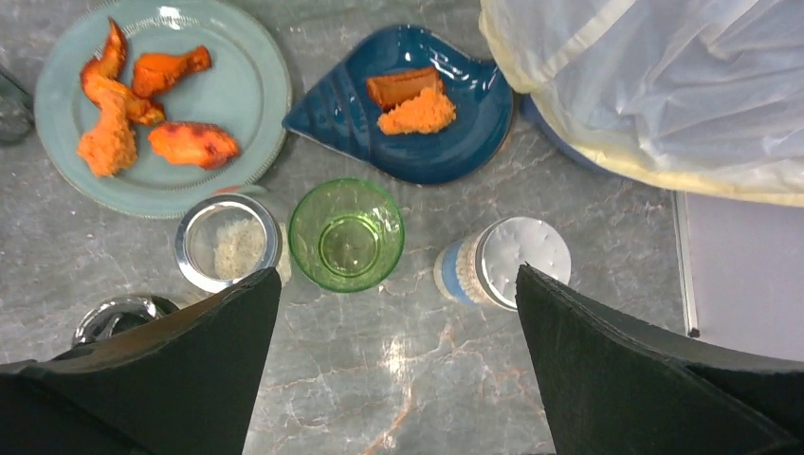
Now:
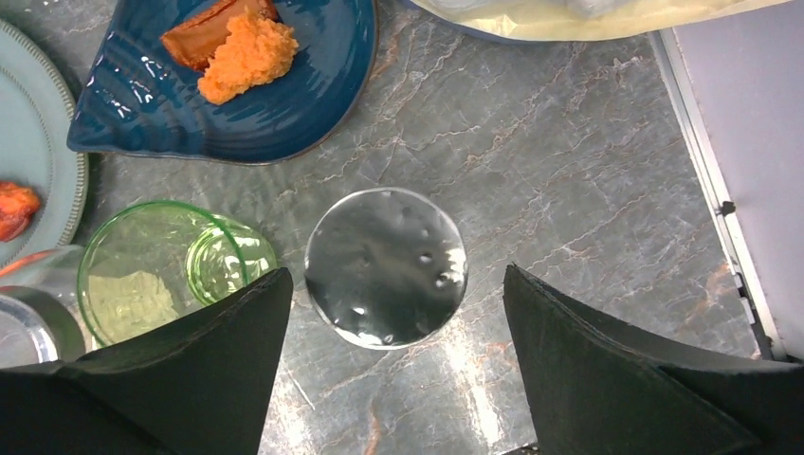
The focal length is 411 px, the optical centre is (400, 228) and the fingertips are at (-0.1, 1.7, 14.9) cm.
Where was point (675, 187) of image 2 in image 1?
[666, 300]
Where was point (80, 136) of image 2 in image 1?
[290, 120]
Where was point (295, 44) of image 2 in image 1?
[454, 116]
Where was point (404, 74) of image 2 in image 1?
[509, 160]
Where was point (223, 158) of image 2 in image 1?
[381, 169]
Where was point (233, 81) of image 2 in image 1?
[408, 124]
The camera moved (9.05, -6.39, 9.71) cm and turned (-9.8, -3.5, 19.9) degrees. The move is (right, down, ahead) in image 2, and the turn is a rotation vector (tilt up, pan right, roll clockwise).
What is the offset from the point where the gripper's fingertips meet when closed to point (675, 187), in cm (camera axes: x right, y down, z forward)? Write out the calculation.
Same point in image 1: (666, 300)
Lens distortion: small
Without the rotation = (666, 300) rotated by (9.8, 3.5, -19.9) degrees = (701, 129)
Disparity in y = 129 - 187 = -58 px
Pixels from centre = 129 - 228 = -99 px
Depth = (focal length * move down - pixels from centre * move ahead) / disparity = (411 * (-6.39) - (-99) * 9.71) / (-58) = (-2626.29 - (-961.29)) / (-58) = -1665 / (-58) = 28.7 cm
Right of the camera ~ 19.4 cm
Down from the camera ~ -2.9 cm
Offset = (right, down, depth) - fingertips = (19.4, -2.9, 28.7) - (-0.1, 1.7, 14.9) = (19.5, -4.6, 13.8) cm
Is that point where the fingertips would close? no
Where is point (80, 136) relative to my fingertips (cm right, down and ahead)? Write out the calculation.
Same point in image 1: (290, 120)
Lens distortion: small
Without the rotation = (290, 120) rotated by (9.8, 3.5, -19.9) degrees = (268, 87)
Disparity in x = 268 - 80 = 188 px
Pixels from centre = 268 - 400 = -132 px
Depth = (focal length * move right - pixels from centre * move ahead) / disparity = (411 * 9.05 - (-132) * 9.71) / 188 = (3719.55 - (-1281.72)) / 188 = 5001.27 / 188 = 26.6 cm
Right of the camera ~ -21.0 cm
Down from the camera ~ -6.0 cm
Offset = (right, down, depth) - fingertips = (-21.0, -6.0, 26.6) - (-0.1, 1.7, 14.9) = (-20.9, -7.7, 11.7) cm
Is that point where the fingertips would close? no
